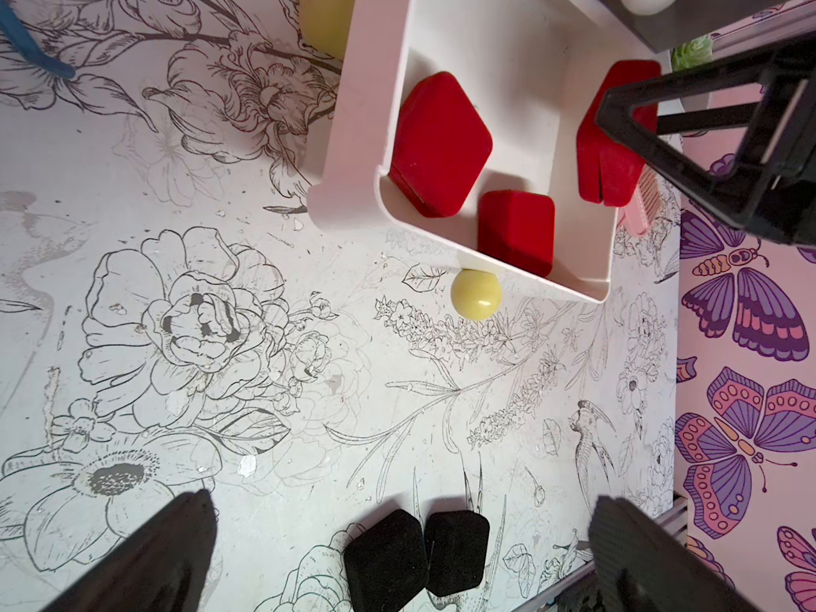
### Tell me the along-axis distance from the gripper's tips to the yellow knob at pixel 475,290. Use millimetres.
137

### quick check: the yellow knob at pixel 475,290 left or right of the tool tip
right

